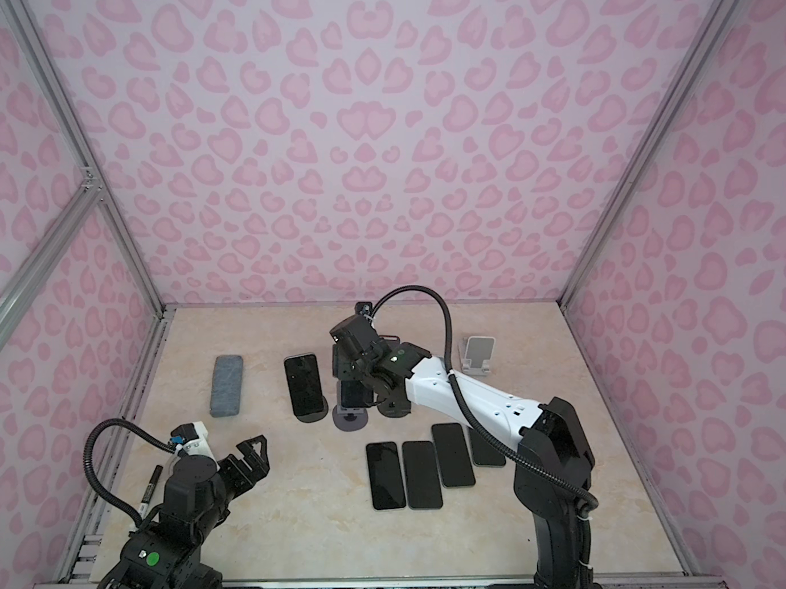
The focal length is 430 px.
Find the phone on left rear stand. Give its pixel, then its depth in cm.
(302, 371), 91.0 cm
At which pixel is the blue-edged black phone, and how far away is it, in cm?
(424, 490), 87.5 cm
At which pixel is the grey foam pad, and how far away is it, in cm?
(226, 384), 102.0 cm
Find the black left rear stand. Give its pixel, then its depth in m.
(307, 408), 0.943 m
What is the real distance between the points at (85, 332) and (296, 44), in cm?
73.0
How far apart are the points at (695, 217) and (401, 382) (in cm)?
70.7
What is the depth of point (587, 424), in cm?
99.0
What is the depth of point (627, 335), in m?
1.031
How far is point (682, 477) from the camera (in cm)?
87.6
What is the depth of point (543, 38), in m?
0.784
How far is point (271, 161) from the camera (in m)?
0.946
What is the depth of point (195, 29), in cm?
76.4
